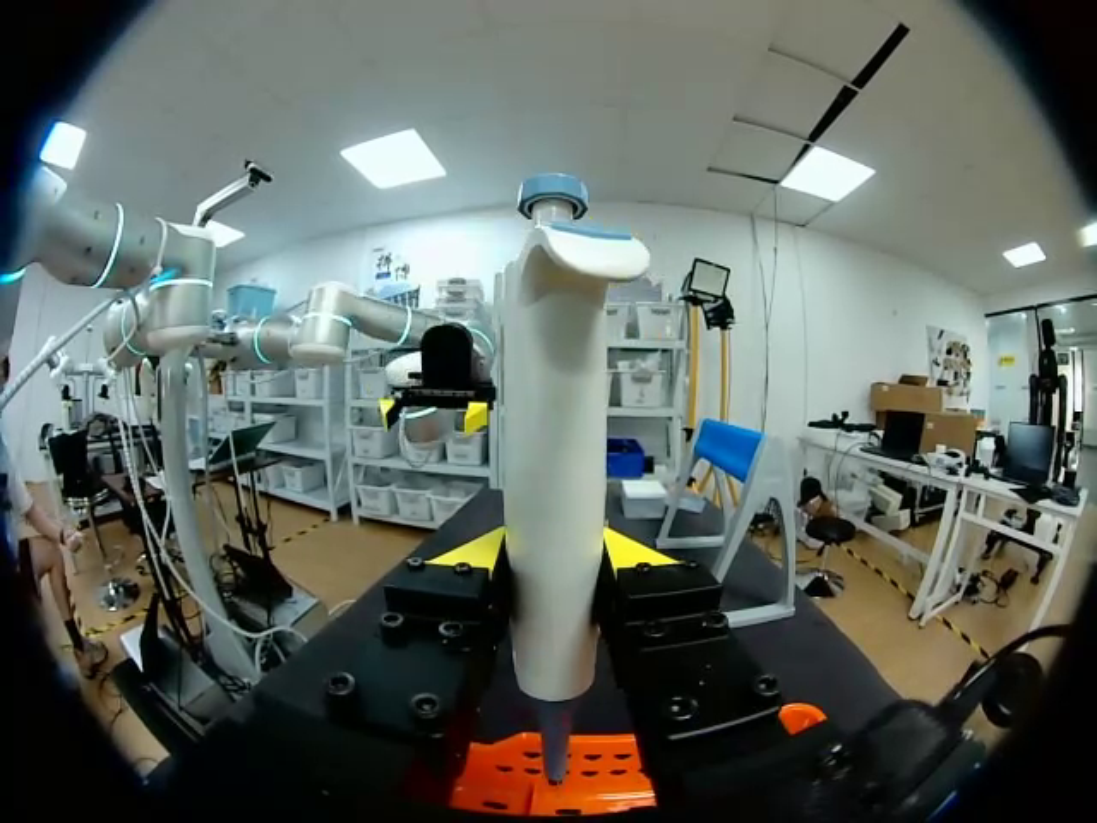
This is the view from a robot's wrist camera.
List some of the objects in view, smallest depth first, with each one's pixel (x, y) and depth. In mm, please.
- blue and white stool: [758, 460], 375 mm
- white storage bin: [641, 499], 847 mm
- black stool: [821, 582], 1421 mm
- white storage bin: [655, 321], 2147 mm
- white storage bin: [640, 388], 2149 mm
- white storage bin: [616, 314], 2203 mm
- white storage bin: [449, 498], 2271 mm
- white storage bin: [412, 496], 2292 mm
- white storage bin: [372, 441], 2334 mm
- white storage bin: [309, 383], 2375 mm
- white storage bin: [372, 381], 2388 mm
- white storage bin: [266, 384], 2474 mm
- white storage bin: [299, 477], 2511 mm

